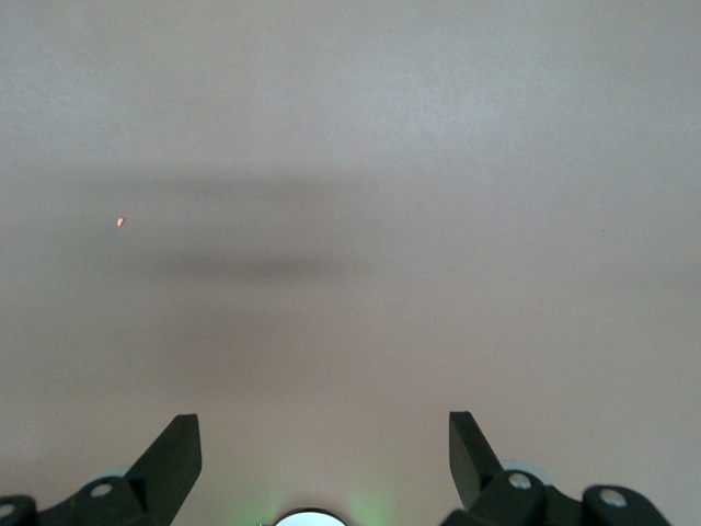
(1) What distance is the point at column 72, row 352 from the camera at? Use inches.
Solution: The point at column 72, row 352 sits about 25in away.
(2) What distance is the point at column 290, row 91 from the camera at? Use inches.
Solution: The point at column 290, row 91 sits about 21in away.
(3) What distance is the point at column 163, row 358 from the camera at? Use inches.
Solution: The point at column 163, row 358 sits about 25in away.
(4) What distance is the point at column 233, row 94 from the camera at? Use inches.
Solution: The point at column 233, row 94 sits about 21in away.
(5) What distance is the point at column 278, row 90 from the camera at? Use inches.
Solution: The point at column 278, row 90 sits about 21in away.
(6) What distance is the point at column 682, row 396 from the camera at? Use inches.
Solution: The point at column 682, row 396 sits about 25in away.
